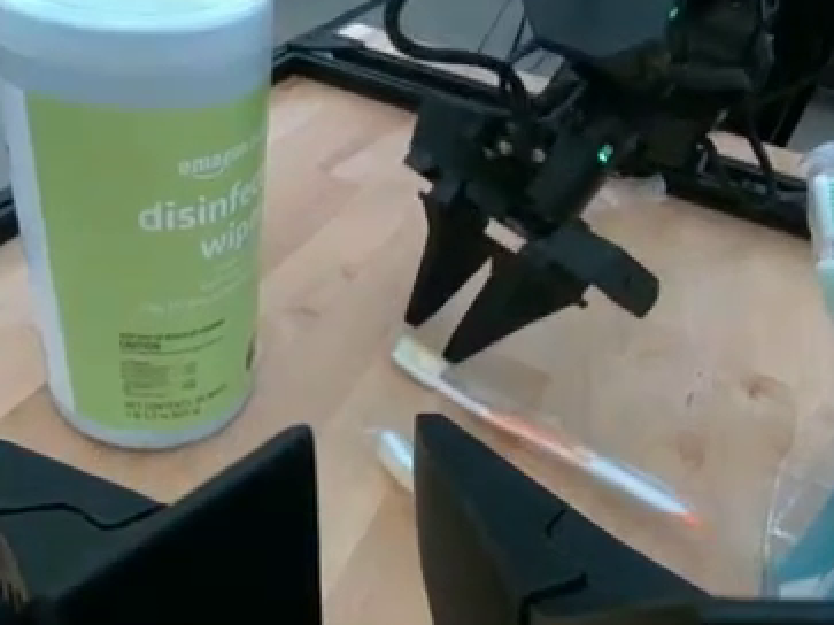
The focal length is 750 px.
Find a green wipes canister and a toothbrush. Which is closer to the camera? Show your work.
Green wipes canister: pixel (127, 21), depth ≈ 23.9 cm
Toothbrush: pixel (423, 366), depth ≈ 45.0 cm
Depths: 23.9 < 45.0
Answer: green wipes canister
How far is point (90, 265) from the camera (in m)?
0.300
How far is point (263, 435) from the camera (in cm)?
39.4
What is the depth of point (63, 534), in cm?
6.7
